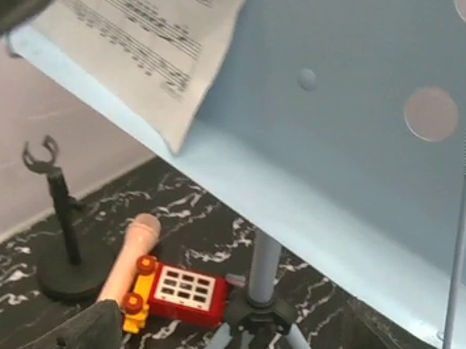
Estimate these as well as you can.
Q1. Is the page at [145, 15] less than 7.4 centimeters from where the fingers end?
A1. no

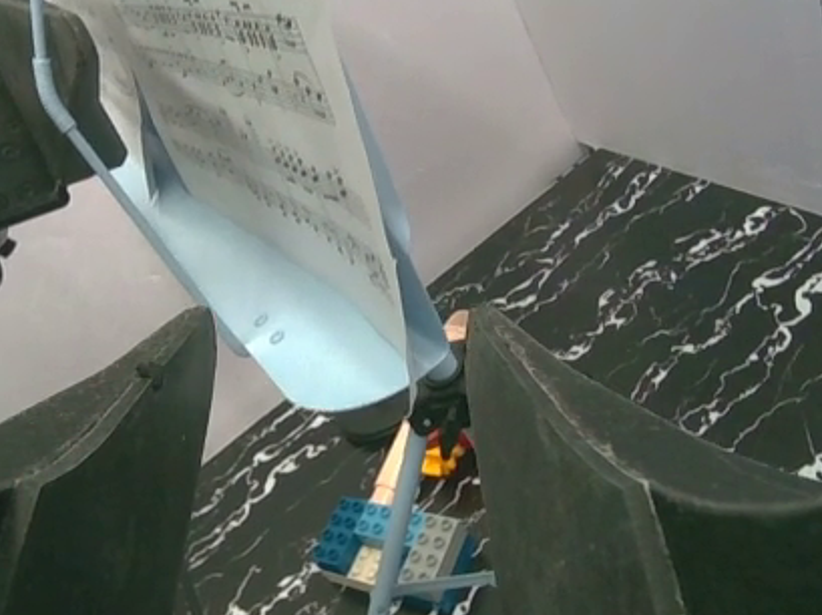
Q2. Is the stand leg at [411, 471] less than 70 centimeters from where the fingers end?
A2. yes

